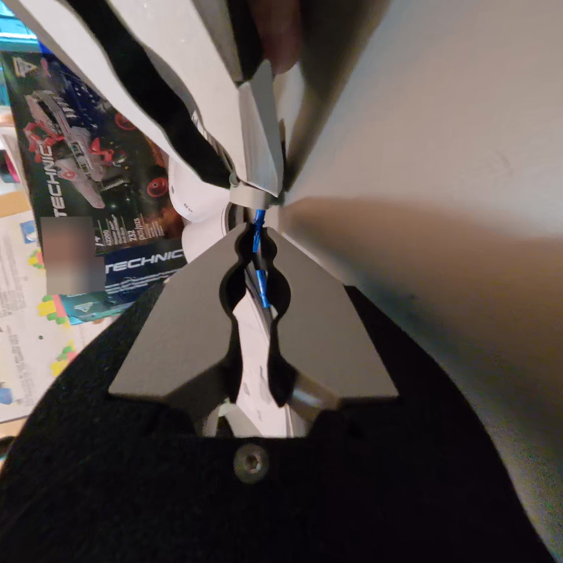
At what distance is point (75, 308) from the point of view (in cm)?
30.5

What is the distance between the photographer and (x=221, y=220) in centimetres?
17.9

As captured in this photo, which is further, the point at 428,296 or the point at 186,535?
the point at 428,296

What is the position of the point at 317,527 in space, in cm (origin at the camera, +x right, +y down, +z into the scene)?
(0.5, 3.5, 4.7)

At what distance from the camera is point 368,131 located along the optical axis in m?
0.094

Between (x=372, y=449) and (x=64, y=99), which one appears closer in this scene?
(x=372, y=449)

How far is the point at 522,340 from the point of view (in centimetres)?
7.8

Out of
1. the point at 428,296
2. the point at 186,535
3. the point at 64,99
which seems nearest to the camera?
the point at 186,535

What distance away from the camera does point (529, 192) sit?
0.067m

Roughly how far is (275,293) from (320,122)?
0.067 m

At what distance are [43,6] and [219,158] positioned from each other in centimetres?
7.6

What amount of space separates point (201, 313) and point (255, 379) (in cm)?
17.1

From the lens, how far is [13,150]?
25.5 centimetres

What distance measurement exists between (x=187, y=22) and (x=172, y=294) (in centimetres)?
7.2

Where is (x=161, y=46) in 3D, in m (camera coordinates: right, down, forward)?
(-0.033, -0.064, 0.073)

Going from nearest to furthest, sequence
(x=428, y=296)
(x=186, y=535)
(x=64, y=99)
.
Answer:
1. (x=186, y=535)
2. (x=428, y=296)
3. (x=64, y=99)

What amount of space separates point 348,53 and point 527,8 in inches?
1.85

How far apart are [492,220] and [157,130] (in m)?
0.117

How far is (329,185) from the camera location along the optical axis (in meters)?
0.115

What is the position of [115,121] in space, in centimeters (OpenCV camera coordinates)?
(-19.8, -19.1, 31.9)

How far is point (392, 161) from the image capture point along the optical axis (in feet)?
0.297

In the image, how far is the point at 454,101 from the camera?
72 mm

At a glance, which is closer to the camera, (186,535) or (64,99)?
(186,535)
